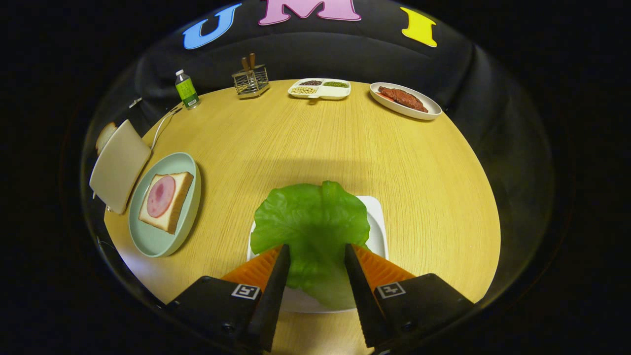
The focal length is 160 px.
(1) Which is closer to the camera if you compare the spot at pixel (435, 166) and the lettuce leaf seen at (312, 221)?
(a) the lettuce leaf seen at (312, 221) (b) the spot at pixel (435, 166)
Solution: a
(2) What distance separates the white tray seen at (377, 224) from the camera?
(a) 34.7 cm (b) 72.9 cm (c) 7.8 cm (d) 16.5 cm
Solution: d
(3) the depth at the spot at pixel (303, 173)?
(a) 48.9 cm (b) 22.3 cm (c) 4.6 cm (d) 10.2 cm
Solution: b
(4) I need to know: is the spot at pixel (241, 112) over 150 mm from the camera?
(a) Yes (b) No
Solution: a
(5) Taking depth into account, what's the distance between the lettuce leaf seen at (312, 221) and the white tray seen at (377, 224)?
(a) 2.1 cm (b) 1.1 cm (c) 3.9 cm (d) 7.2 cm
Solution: d
